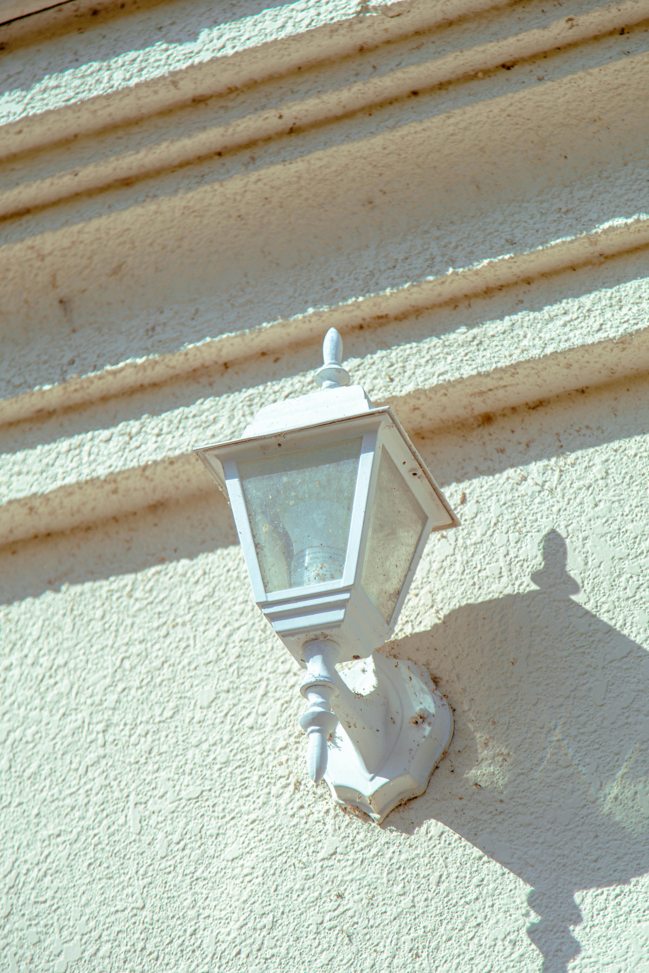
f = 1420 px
Taking its longest dimension, the white wall lantern lamp at (342, 577) measures about 33 centimetres.
Looking through the camera, the white wall lantern lamp at (342, 577) is about 93 centimetres away.
